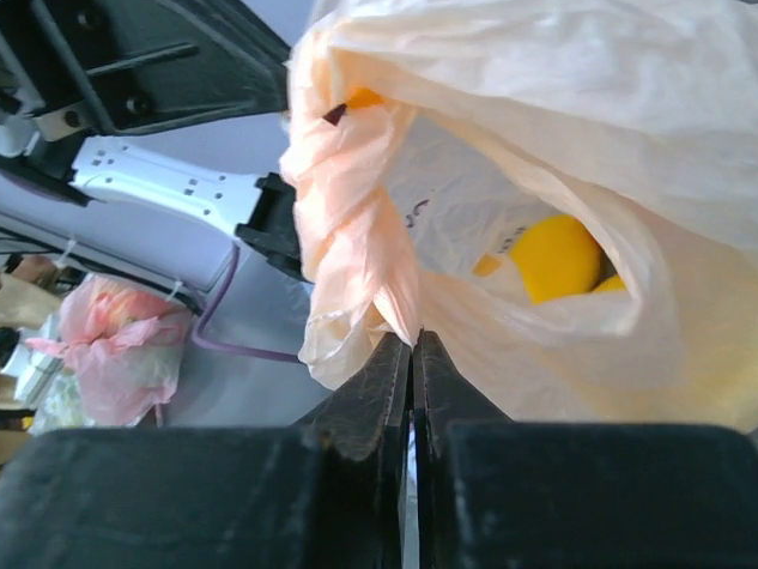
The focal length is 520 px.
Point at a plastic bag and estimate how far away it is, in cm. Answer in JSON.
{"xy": [123, 328], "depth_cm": 72.0}
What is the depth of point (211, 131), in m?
0.702
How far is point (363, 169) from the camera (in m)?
0.135
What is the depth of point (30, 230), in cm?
63.6
